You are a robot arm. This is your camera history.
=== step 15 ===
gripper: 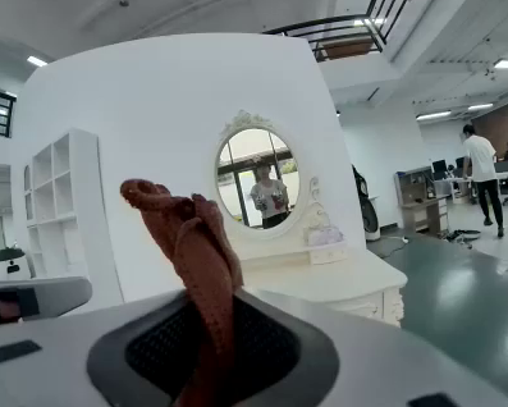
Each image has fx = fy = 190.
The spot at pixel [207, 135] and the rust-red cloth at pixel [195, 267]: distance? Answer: Approx. 92.3 centimetres
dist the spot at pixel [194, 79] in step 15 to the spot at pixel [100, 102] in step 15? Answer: Approx. 76.3 centimetres
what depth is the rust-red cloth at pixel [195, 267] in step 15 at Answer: Approx. 9.4 centimetres
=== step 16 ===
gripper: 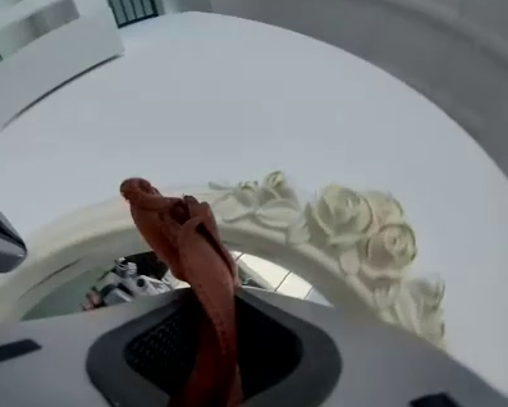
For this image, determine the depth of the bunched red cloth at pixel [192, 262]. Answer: Approx. 9.2 centimetres
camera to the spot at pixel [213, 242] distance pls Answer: Approx. 10.5 centimetres
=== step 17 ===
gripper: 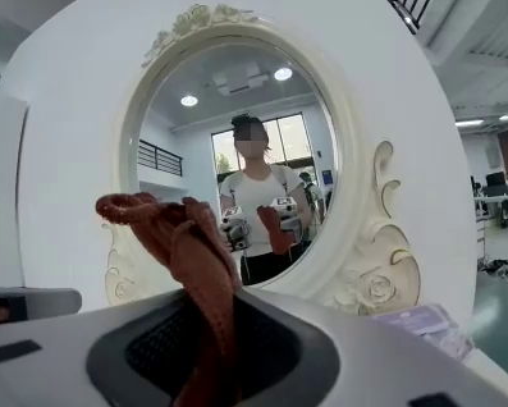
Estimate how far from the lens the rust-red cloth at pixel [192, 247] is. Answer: Approx. 9.6 centimetres
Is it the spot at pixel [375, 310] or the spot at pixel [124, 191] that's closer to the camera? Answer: The spot at pixel [375, 310]
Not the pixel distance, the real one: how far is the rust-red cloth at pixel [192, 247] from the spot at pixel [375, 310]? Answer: Approx. 30.1 centimetres
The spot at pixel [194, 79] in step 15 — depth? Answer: Approx. 91.6 centimetres
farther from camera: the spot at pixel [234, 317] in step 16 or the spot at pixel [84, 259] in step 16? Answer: The spot at pixel [84, 259] in step 16
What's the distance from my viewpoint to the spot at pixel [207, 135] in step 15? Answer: Approx. 91.2 centimetres
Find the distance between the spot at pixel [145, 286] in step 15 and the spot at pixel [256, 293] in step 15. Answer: Approx. 119.2 centimetres
